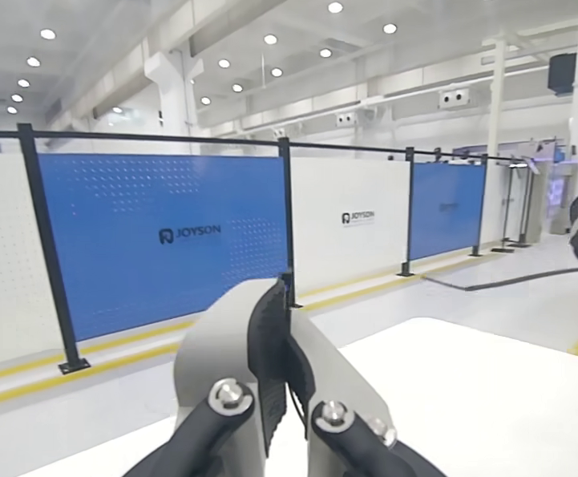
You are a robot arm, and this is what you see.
depth order point (334, 390) vs point (571, 82) - farther: Point (571, 82).
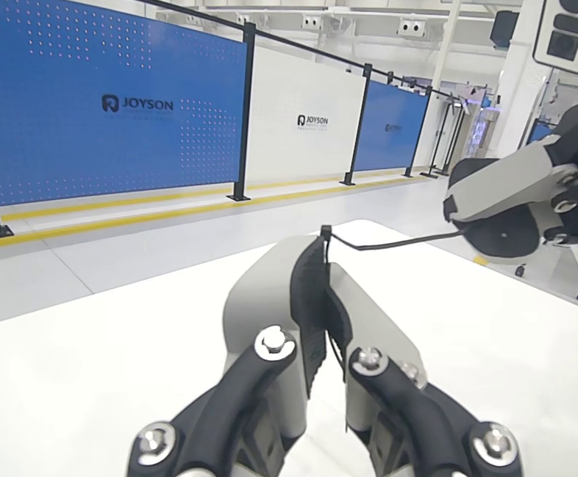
depth order point (411, 324) vs point (95, 204) - farther: Point (95, 204).
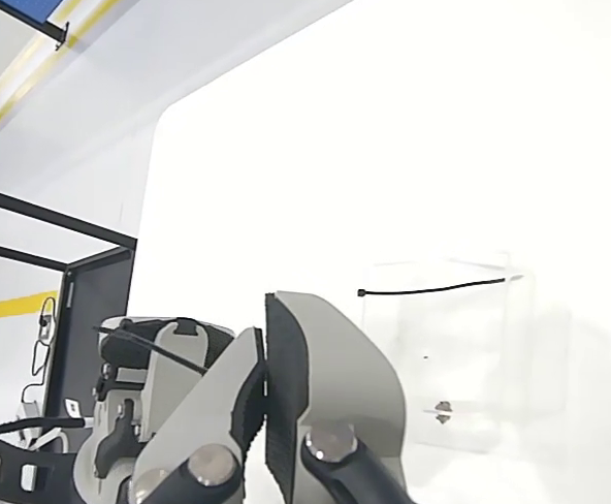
depth order point (610, 417) vs point (211, 229) - farther: Point (211, 229).
